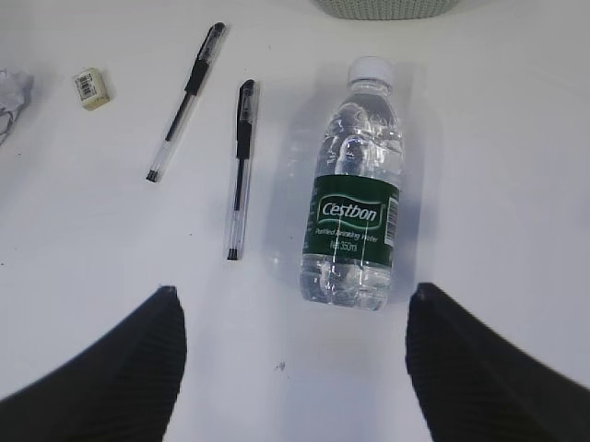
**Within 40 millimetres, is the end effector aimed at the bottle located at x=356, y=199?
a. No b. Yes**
a. No

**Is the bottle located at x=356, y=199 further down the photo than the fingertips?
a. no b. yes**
a. no

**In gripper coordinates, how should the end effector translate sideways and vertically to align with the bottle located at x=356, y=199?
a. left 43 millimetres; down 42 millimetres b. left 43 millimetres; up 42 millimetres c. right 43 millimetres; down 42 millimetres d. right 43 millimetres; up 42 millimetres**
c. right 43 millimetres; down 42 millimetres

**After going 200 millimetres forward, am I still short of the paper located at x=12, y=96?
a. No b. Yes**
b. Yes

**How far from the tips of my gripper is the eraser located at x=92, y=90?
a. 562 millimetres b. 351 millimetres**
b. 351 millimetres

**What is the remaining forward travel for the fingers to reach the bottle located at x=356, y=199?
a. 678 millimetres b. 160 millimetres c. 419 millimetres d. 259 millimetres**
b. 160 millimetres

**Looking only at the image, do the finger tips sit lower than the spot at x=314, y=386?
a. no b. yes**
a. no

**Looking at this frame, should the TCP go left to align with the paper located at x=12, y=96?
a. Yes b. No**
a. Yes

